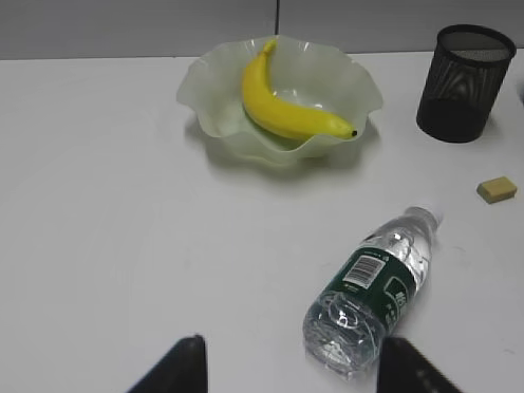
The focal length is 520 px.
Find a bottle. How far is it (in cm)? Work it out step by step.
Position in the image: (356, 312)
Endpoints: (343, 265), (408, 305)
Size in the image = √((408 − 343)² + (305 − 265)²) = 76 px
Real size ≈ 5.6 cm
Depth = focal length × real size / size in the image = 520 × 5.6 / 76 = 38.3 cm
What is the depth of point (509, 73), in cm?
69.2
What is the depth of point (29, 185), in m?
0.501
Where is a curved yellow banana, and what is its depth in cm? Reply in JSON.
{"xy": [287, 120], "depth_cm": 53.3}
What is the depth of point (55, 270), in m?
0.433
